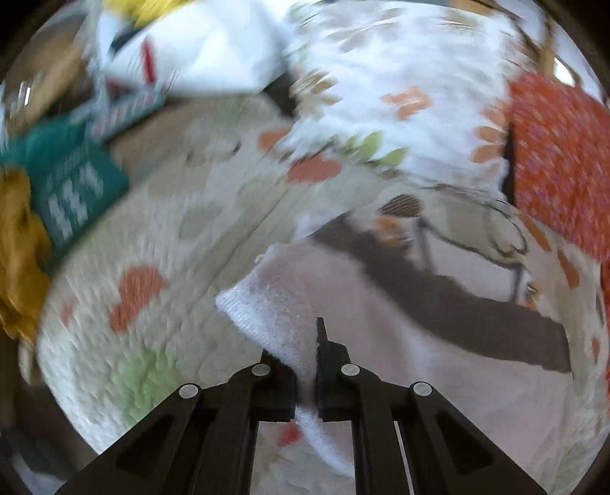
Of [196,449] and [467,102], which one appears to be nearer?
[196,449]

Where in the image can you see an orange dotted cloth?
[557,160]

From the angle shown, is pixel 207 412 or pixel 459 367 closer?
pixel 207 412

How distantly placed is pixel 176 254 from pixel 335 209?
20.3 centimetres

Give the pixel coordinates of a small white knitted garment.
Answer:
(275, 305)

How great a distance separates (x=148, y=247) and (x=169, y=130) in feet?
1.108

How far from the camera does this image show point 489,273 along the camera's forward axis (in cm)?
21.2

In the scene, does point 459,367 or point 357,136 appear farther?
point 357,136

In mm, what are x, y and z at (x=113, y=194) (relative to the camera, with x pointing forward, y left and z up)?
(298, 325, 118)

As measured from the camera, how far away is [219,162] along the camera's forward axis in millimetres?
355

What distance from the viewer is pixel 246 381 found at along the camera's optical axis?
0.238 feet

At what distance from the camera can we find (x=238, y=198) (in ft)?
0.994

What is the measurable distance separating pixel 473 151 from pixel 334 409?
41.0 centimetres

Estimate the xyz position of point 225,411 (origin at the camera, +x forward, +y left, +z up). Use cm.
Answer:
(5.8, 2.3, -4.5)

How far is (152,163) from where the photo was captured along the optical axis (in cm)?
36.3

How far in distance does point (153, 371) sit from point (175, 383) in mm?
26

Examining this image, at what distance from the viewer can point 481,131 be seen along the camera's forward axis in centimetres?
24.8

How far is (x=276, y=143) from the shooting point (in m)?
0.386

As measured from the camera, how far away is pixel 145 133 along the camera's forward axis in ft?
1.223
